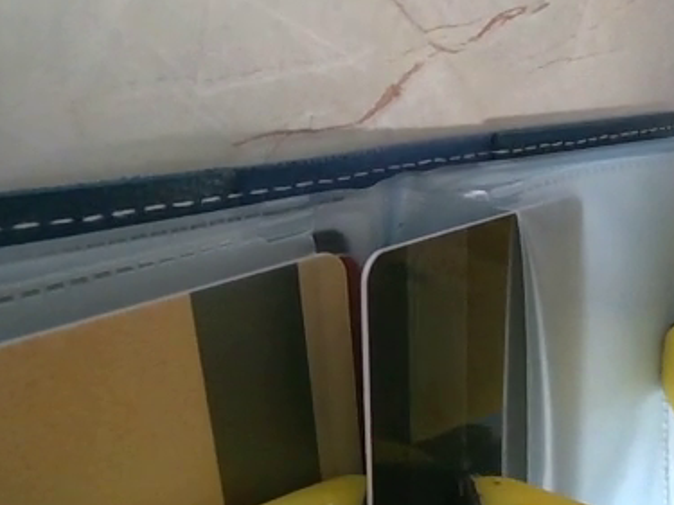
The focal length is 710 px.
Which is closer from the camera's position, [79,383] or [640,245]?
[79,383]

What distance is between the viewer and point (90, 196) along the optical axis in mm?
78

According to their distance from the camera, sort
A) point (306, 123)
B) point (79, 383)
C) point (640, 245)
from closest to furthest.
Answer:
point (79, 383) → point (306, 123) → point (640, 245)

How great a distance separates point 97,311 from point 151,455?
0.050 ft

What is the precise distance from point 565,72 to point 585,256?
0.101 feet

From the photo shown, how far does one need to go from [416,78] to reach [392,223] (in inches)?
0.87

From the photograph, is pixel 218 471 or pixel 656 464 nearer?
pixel 218 471

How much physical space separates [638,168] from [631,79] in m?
0.02

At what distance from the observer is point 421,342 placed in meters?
0.09

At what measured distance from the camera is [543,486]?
11.5cm

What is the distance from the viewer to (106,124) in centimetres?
7.8

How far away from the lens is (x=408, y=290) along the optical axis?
8.4 cm

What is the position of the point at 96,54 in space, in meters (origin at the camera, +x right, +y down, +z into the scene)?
(-0.025, -0.020, 0.076)

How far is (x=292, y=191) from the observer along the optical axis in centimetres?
9.0

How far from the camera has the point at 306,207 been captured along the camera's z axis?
91mm

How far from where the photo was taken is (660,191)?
12.3cm

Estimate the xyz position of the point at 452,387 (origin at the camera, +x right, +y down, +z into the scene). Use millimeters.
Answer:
(15, 18, 92)

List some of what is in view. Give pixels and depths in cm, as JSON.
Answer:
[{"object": "yellow-orange card", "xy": [33, 460], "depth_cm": 6.6}, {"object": "glossy dark brown card", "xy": [443, 335], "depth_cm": 9.0}]
